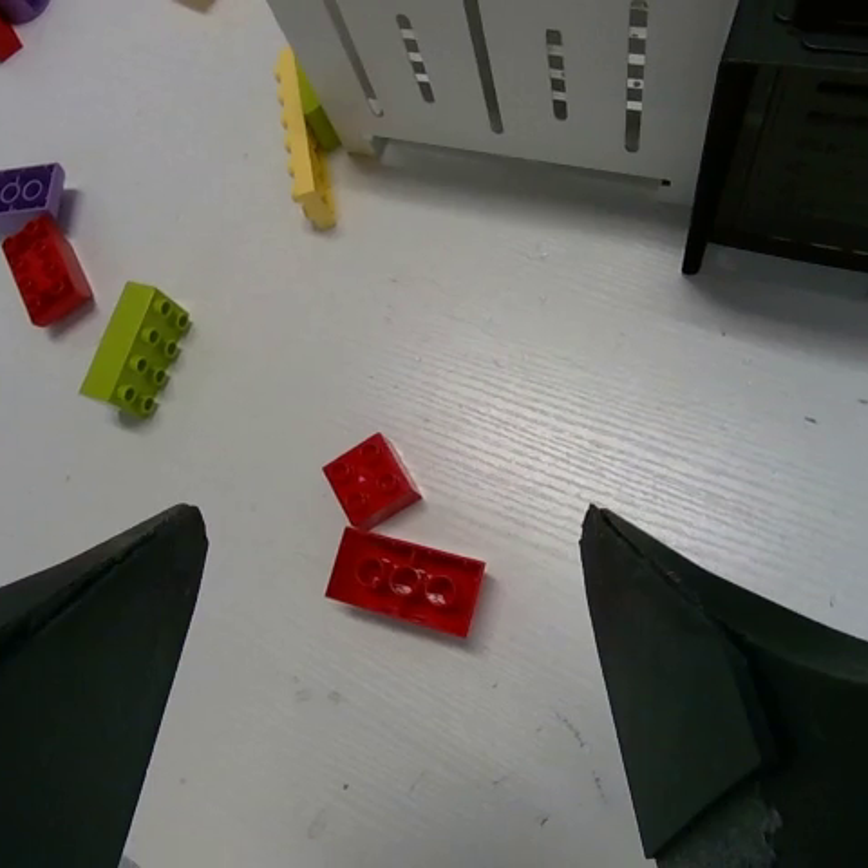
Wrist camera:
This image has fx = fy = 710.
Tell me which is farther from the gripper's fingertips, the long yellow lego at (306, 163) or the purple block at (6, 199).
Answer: purple block
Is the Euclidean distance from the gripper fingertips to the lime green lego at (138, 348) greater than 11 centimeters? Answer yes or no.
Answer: Yes
